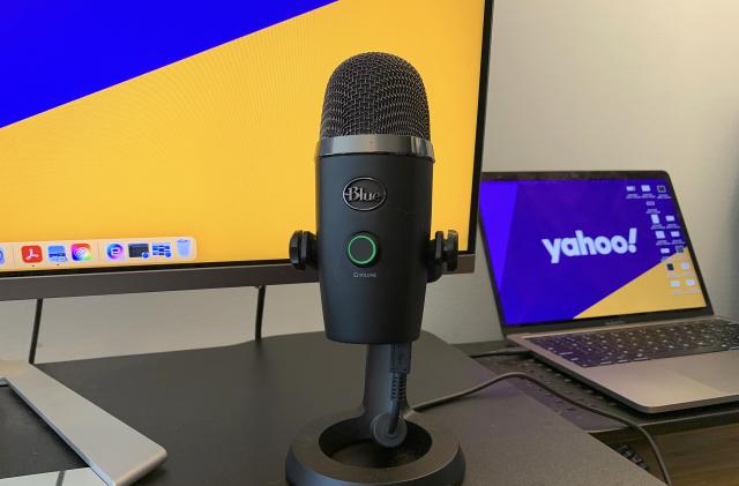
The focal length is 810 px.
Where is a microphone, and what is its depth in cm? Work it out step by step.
Pixel: (374, 204)
Endpoints: (372, 343), (377, 52)
Apparent size = √((377 − 372)² + (343 − 52)²) = 291 px
Real size ≈ 16.6 cm
Distance = focal length × real size ÷ apparent size = 810 × 16.6 ÷ 291 = 46.2 cm
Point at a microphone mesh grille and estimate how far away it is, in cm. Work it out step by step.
Pixel: (375, 98)
Endpoints: (323, 98), (425, 98)
Apparent size = 425 − 323 = 102 px
Real size ≈ 5.8 cm
Distance = focal length × real size ÷ apparent size = 810 × 5.8 ÷ 102 = 46.1 cm
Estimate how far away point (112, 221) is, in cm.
58.4
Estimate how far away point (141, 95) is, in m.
0.579
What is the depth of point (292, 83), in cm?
61.8
